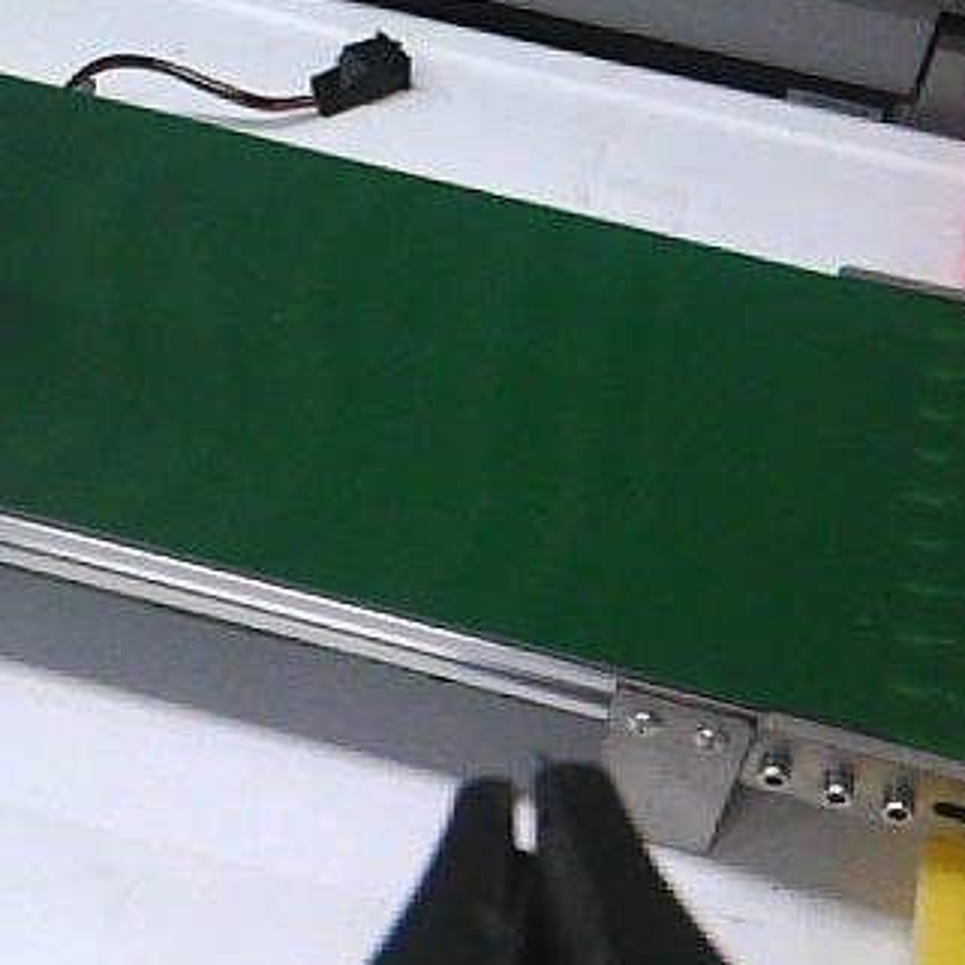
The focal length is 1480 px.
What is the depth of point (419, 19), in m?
0.603
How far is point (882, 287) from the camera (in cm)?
42.2
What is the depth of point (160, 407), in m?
0.375
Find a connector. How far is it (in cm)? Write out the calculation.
Pixel: (371, 67)
Edge pixels: (314, 90), (407, 56)
Size in the image = √((407 − 314)² + (90 − 56)²) = 99 px
True size ≈ 3.8 cm
Depth = focal length × true size ÷ size in the image = 1480 × 3.8 ÷ 99 = 56.8 cm
